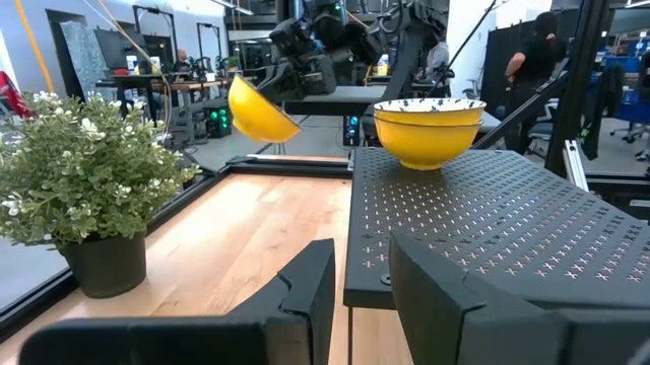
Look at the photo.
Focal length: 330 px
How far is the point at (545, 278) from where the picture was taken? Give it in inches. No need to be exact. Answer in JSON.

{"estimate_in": 7}

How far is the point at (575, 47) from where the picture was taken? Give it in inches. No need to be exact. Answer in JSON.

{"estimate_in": 23}

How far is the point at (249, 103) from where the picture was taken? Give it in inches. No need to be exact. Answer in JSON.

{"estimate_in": 16}

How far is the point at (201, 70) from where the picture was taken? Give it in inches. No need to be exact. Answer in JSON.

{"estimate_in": 150}

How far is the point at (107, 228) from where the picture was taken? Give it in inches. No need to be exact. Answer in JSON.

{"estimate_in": 13}

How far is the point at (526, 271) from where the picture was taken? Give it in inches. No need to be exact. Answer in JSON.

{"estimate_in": 8}

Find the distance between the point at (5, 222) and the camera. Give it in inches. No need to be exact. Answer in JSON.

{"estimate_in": 11}

